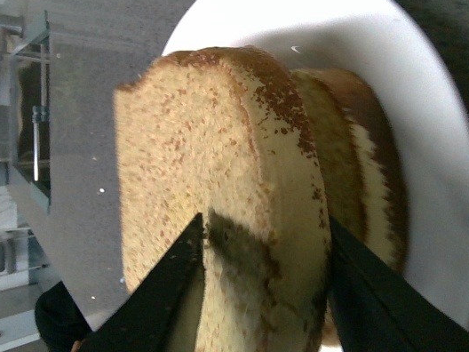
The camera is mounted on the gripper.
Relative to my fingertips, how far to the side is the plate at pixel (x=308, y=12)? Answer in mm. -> Right by 23 millimetres.
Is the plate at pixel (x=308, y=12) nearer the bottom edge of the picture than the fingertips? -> No.
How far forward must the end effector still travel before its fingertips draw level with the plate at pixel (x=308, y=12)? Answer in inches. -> 2.4 inches.
